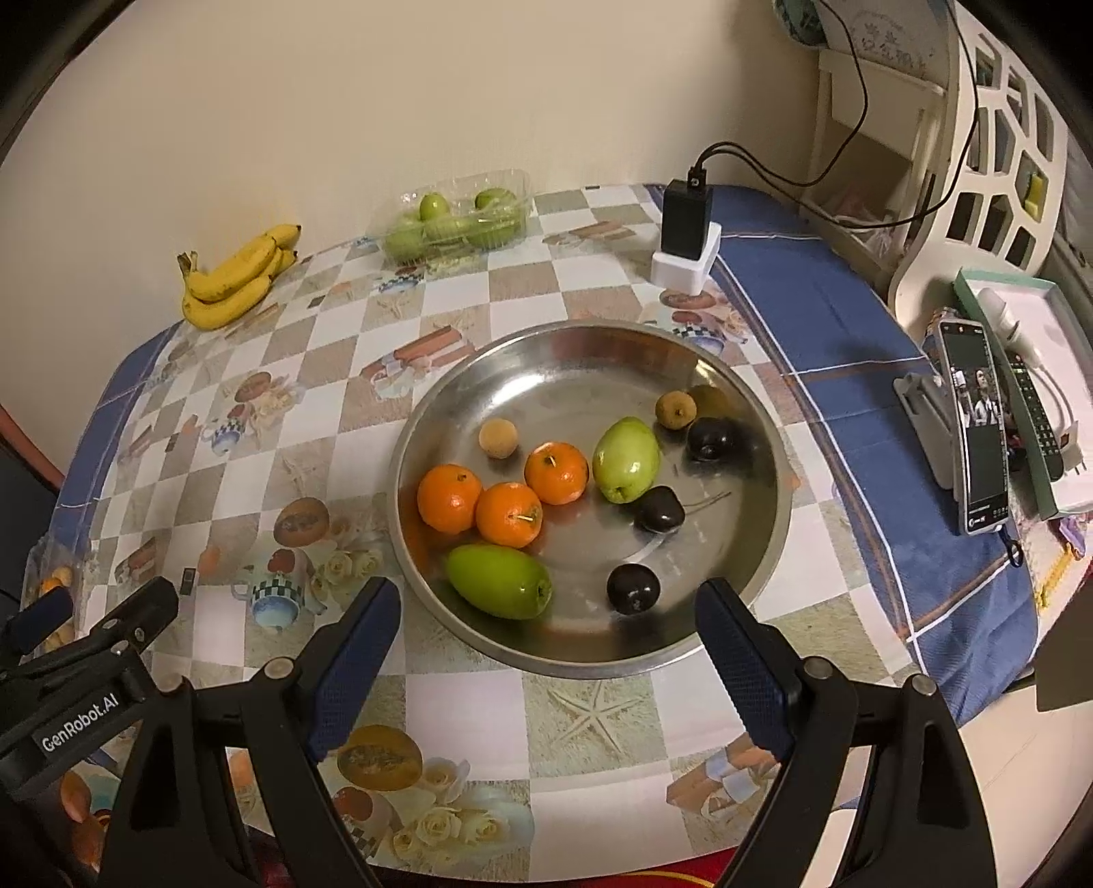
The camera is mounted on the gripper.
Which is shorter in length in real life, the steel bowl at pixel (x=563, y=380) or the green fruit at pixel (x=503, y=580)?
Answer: The green fruit
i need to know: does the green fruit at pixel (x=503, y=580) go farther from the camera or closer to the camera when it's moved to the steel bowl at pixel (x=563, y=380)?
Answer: Farther
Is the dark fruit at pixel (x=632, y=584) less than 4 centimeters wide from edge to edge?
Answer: Yes
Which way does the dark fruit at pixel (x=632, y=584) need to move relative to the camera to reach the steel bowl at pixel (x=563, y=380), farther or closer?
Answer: Farther
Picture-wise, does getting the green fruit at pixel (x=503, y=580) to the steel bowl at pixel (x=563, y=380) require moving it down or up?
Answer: Up
